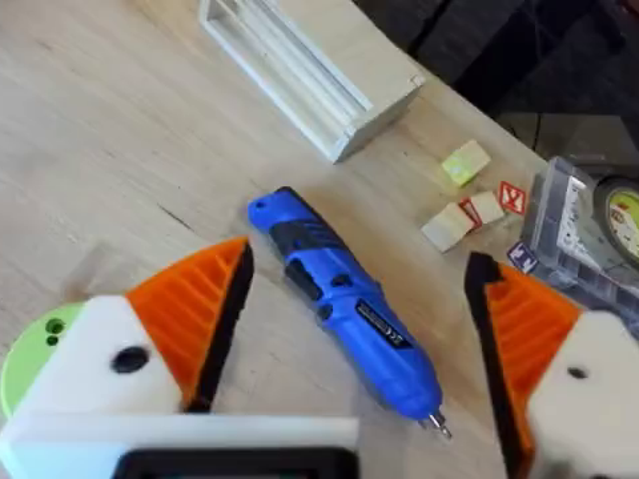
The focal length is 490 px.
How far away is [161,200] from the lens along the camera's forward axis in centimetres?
37.7

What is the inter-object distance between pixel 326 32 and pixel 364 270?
21.8cm

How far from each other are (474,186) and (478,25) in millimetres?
1887

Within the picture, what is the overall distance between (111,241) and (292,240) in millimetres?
127

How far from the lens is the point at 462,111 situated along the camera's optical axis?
529 millimetres

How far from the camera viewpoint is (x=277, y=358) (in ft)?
1.180

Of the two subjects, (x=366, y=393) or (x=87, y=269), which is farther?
(x=366, y=393)

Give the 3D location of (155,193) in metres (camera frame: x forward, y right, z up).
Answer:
(0.378, -0.124, 0.035)

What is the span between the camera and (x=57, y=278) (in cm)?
33.3

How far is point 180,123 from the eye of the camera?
408 mm

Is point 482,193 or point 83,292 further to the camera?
point 482,193

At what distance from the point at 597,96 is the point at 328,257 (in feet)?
7.577

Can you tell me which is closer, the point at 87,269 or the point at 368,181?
the point at 87,269

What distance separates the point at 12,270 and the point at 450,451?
0.336 meters

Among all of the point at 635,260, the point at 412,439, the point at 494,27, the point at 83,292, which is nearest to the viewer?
the point at 83,292

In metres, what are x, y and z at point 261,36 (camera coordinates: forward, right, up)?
(0.442, -0.052, 0.184)

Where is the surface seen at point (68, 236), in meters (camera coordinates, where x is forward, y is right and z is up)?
(0.346, -0.172, 0.002)

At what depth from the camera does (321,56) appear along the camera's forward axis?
1.381ft

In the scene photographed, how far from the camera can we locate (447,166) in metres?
0.480

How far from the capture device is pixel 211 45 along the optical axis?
450 mm

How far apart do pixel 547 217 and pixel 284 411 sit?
308 millimetres

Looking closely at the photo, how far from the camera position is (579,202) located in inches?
18.88

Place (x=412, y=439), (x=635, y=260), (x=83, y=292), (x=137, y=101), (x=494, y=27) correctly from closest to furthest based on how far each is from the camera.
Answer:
(x=83, y=292) → (x=412, y=439) → (x=137, y=101) → (x=635, y=260) → (x=494, y=27)
